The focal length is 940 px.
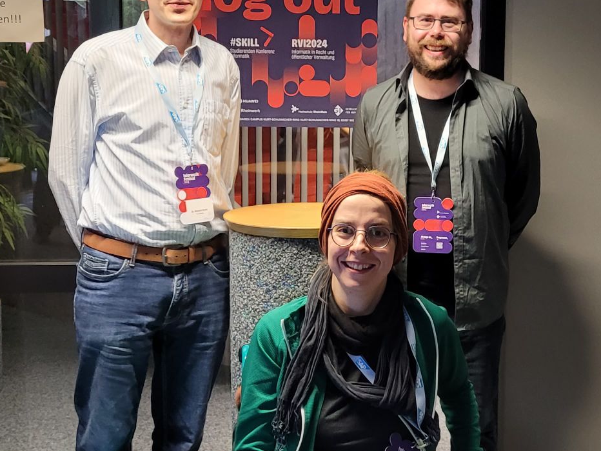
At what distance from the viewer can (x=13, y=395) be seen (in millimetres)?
3246

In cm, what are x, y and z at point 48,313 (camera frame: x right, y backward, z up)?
(-80, -311, -28)

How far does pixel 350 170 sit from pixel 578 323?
879mm

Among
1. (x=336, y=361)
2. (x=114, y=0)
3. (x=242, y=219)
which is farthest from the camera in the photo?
(x=114, y=0)

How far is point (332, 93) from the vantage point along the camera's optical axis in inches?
115

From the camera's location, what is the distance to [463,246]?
2435mm

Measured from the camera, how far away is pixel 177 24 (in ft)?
7.77

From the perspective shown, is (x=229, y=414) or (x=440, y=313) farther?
(x=229, y=414)

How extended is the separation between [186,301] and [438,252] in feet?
2.17

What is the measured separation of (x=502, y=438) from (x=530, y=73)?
117 cm

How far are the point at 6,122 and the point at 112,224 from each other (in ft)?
2.71

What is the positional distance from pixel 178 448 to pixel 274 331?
0.94 metres

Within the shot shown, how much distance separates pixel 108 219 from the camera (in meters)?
2.39

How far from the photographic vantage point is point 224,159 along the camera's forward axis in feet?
8.27

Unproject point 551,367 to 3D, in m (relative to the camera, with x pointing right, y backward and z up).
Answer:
(0.81, -2.99, -0.46)

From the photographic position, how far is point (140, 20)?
8.07 ft

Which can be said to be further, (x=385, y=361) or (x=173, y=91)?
(x=173, y=91)

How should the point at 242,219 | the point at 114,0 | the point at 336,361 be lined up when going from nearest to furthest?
the point at 336,361 < the point at 242,219 < the point at 114,0

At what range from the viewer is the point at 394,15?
2898 mm

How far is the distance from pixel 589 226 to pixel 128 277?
4.75 feet

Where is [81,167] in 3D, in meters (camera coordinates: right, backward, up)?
(-0.56, -2.46, 0.15)

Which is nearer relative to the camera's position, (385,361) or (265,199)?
(385,361)

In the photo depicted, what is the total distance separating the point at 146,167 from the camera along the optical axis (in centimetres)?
238
